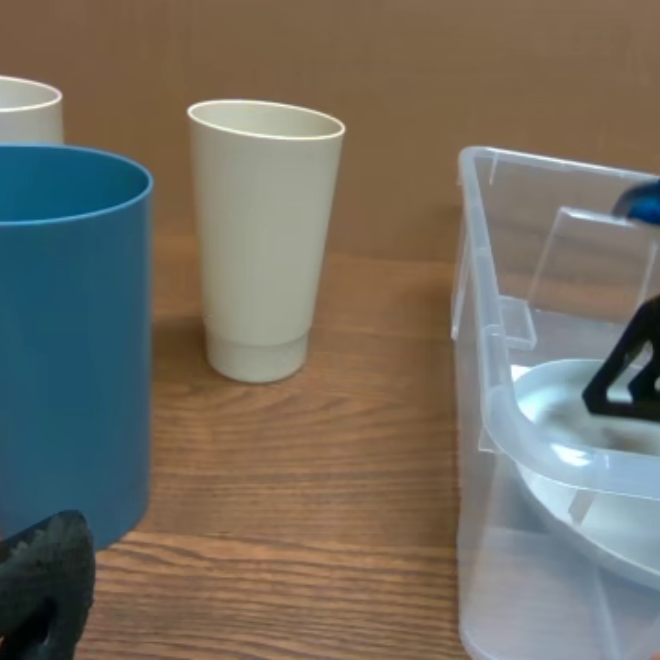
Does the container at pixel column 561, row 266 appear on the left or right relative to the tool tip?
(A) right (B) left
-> A
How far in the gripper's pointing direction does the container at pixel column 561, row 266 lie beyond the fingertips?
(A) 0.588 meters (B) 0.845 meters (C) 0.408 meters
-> C
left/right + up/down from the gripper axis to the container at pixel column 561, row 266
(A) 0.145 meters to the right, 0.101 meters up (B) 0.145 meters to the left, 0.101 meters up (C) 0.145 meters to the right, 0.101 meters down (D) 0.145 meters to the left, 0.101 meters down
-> C
